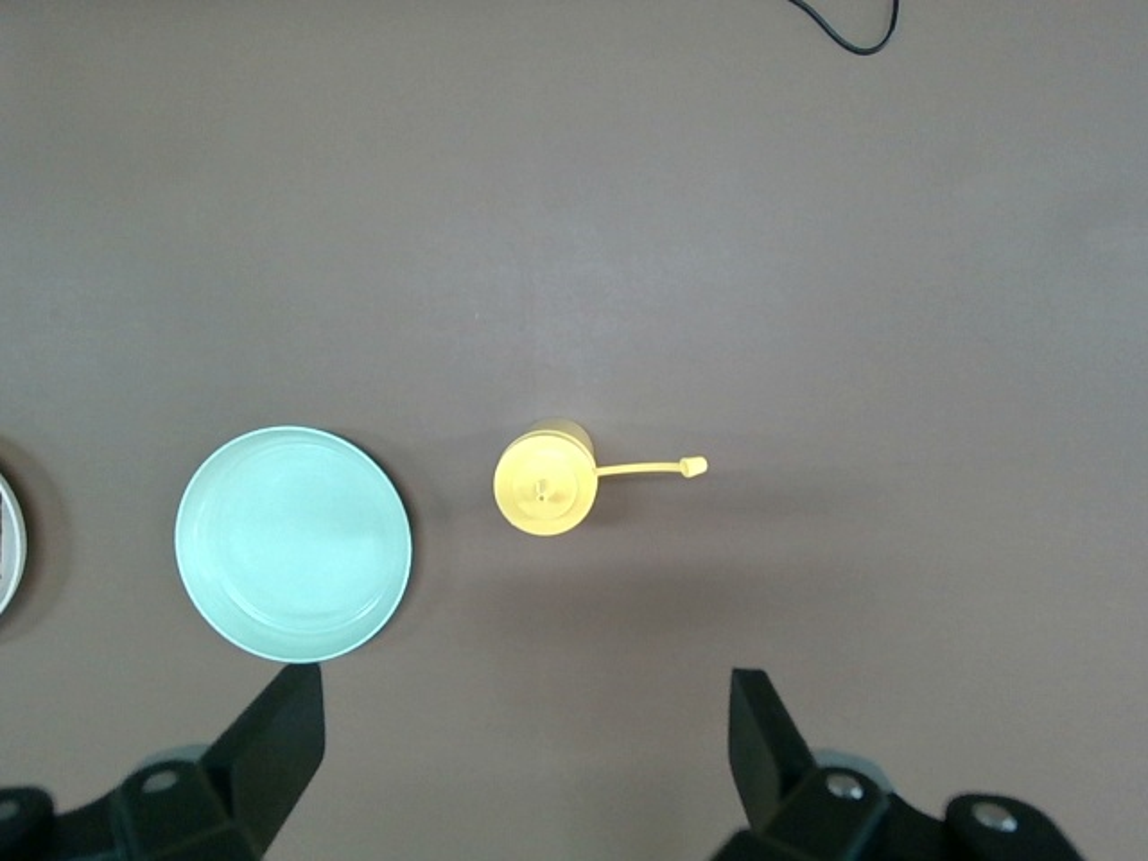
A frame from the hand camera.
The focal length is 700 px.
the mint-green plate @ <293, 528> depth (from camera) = 23 inches.
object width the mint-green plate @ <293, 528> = 8 inches.
